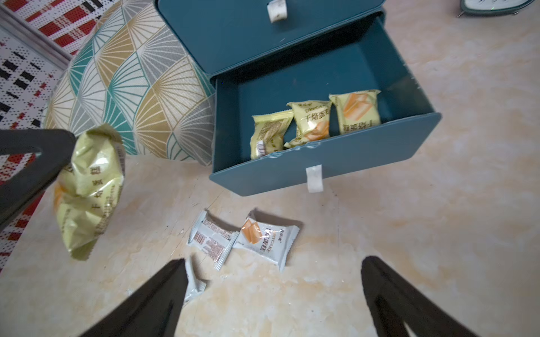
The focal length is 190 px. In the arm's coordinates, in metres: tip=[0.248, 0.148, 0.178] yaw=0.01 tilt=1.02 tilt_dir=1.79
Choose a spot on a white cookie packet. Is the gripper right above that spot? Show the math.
White cookie packet: at (267, 239)
Going straight down, the gripper lands at: (317, 278)
Error right in the image ≈ -0.060 m
Error up in the image ≈ 0.044 m
Image right, in the arm's axes = (cos(yaw), sin(yaw)) = (cos(0.01), sin(0.01)) = (1.000, 0.010)
Image up, in the arm's axes = (-sin(yaw), cos(yaw)) = (-0.010, 1.000)
Move = error right × image right + error up × image up = -0.060 × (1.000, 0.010) + 0.044 × (-0.010, 1.000) = (-0.060, 0.043) m
Target = tip + move = (0.248, 0.148) + (-0.060, 0.043) = (0.188, 0.191) m
Distance to move = √((-0.060)² + 0.043²) = 0.074 m
Lined up (within 0.02 m)? 0.074 ≥ 0.02, so no
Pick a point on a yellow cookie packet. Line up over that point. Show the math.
Yellow cookie packet: at (312, 111)
Going straight down, the gripper lands at: (317, 278)
Error right in the image ≈ 0.026 m (measured in the arm's xy plane; from this camera angle, the point appears left of the landing spot)
Error up in the image ≈ 0.151 m
Image right, in the arm's axes = (cos(yaw), sin(yaw)) = (cos(0.01), sin(0.01)) = (1.000, 0.010)
Image up, in the arm's axes = (-sin(yaw), cos(yaw)) = (-0.010, 1.000)
Move = error right × image right + error up × image up = 0.026 × (1.000, 0.010) + 0.151 × (-0.010, 1.000) = (0.024, 0.151) m
Target = tip + move = (0.248, 0.148) + (0.024, 0.151) = (0.272, 0.299) m
Distance to move = √(0.024² + 0.151²) = 0.153 m
Lined up already (within 0.02 m)? 0.153 ≥ 0.02, so no
